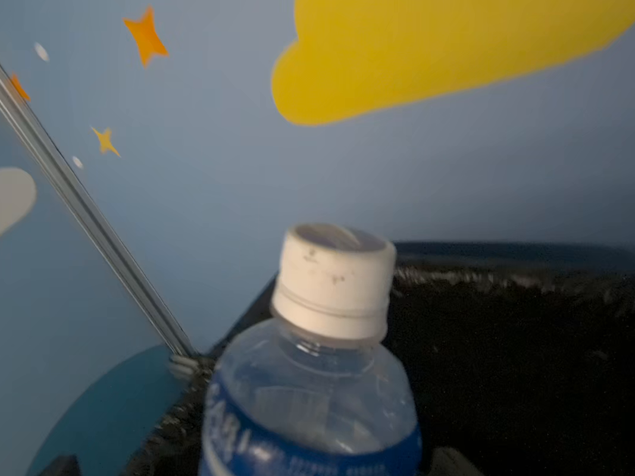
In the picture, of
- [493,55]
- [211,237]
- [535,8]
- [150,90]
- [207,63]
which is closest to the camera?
[535,8]

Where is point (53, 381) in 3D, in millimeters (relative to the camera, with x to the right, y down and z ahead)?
(-457, 233, 611)

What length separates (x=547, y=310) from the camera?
30.5cm

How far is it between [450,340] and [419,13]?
23.5 cm

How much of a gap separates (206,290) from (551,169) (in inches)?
19.07

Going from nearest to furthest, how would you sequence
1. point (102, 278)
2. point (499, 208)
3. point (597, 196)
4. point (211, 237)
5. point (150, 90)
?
point (597, 196) < point (499, 208) < point (150, 90) < point (211, 237) < point (102, 278)

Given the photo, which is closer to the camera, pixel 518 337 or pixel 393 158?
pixel 518 337

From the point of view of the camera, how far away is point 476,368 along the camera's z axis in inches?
13.87

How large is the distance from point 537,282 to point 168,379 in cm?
72.4

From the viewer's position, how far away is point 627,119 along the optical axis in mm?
281

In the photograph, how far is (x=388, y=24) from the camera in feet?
0.970

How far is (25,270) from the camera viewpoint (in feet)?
1.905

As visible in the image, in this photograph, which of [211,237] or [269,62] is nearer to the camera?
[269,62]

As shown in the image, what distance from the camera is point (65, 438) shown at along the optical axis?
62.3 cm

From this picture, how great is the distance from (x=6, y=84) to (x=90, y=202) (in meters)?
0.208

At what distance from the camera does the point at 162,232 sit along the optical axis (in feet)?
1.932

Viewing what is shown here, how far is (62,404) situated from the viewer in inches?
24.53

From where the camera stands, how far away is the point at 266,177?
427 mm

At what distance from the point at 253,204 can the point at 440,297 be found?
223mm

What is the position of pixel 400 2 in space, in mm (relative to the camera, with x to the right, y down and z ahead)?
(52, -148, 285)

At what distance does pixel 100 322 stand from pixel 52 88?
0.392 m

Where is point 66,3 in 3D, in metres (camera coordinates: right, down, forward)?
(-0.278, -0.244, 0.400)

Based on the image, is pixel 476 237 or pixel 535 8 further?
pixel 476 237
